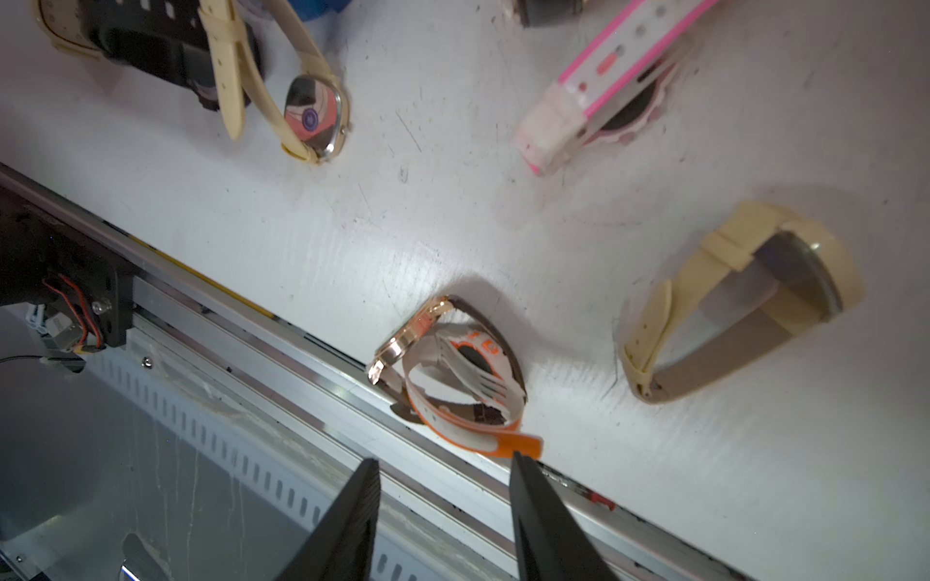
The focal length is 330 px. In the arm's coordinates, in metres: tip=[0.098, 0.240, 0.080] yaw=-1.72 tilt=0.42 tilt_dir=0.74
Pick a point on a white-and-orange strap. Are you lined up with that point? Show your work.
White-and-orange strap: at (454, 372)
Going straight down, the gripper lands at: (491, 390)
Gap right in the picture: about -0.018 m
Gap up in the picture: about 0.004 m
Picture right, in the arm's axes = (cos(yaw), sin(yaw)) = (cos(-1.72), sin(-1.72)) = (-0.149, -0.989)
Picture up, in the arm's axes = (-sin(yaw), cos(yaw)) = (0.989, -0.149)
Move = gap right * picture right + gap up * picture up = -0.018 * (-0.149, -0.989) + 0.004 * (0.989, -0.149) = (0.007, 0.017) m
New position = tip + move = (0.098, 0.240) + (0.007, 0.017) = (0.105, 0.257) m
Distance to move = sqrt(0.007^2 + 0.017^2) = 0.018 m
Lined up (within 0.02 m)? 0.018 < 0.02, so yes
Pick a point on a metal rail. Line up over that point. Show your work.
Metal rail: at (251, 326)
Going straight down, the gripper lands at: (491, 390)
Gap right in the picture: about -0.167 m
Gap up in the picture: about 0.002 m
Picture right, in the arm's axes = (cos(yaw), sin(yaw)) = (cos(-1.72), sin(-1.72)) = (-0.149, -0.989)
Picture up, in the arm's axes = (-sin(yaw), cos(yaw)) = (0.989, -0.149)
Move = gap right * picture right + gap up * picture up = -0.167 * (-0.149, -0.989) + 0.002 * (0.989, -0.149) = (0.027, 0.165) m
New position = tip + move = (0.098, 0.240) + (0.027, 0.165) = (0.125, 0.405) m
Distance to move = sqrt(0.027^2 + 0.165^2) = 0.167 m
Lined up to begin with (within 0.02 m)? 0.167 >= 0.02, so no
